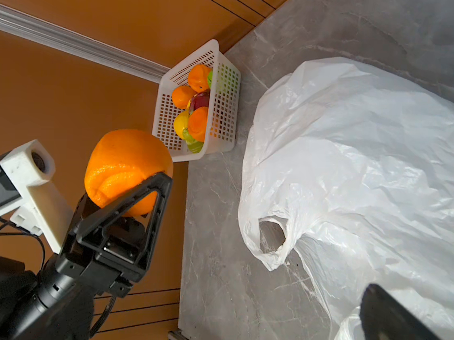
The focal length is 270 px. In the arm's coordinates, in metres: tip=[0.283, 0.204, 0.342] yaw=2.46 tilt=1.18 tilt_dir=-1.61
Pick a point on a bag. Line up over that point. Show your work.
Bag: pixel (392, 181)
Going straight down, the gripper lands at: (444, 272)
Error right in the picture: about -0.017 m
Error up in the picture: about 0.067 m
Picture right, in the arm's axes = (cos(yaw), sin(yaw)) = (cos(2.46), sin(2.46)) = (-0.777, 0.630)
Picture up, in the arm's axes = (-sin(yaw), cos(yaw)) = (-0.630, -0.777)
Move = error right * picture right + error up * picture up = -0.017 * (-0.777, 0.630) + 0.067 * (-0.630, -0.777) = (-0.029, -0.063) m
Target = tip + move = (0.283, 0.204) + (-0.029, -0.063) = (0.254, 0.141) m
Length of the move = sqrt((-0.029)^2 + (-0.063)^2) = 0.069 m
Lined up to begin with (within 0.02 m)? 0.069 >= 0.02, so no
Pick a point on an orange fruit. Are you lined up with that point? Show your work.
Orange fruit: pixel (124, 160)
Going straight down, the gripper lands at: (444, 272)
Error right in the picture: about -0.136 m
Error up in the picture: about 0.082 m
Picture right, in the arm's axes = (cos(yaw), sin(yaw)) = (cos(2.46), sin(2.46)) = (-0.777, 0.630)
Picture up, in the arm's axes = (-sin(yaw), cos(yaw)) = (-0.630, -0.777)
Move = error right * picture right + error up * picture up = -0.136 * (-0.777, 0.630) + 0.082 * (-0.630, -0.777) = (0.054, -0.149) m
Target = tip + move = (0.283, 0.204) + (0.054, -0.149) = (0.337, 0.055) m
Length of the move = sqrt(0.054^2 + (-0.149)^2) = 0.158 m
Lined up (within 0.02 m)? 0.158 >= 0.02, so no
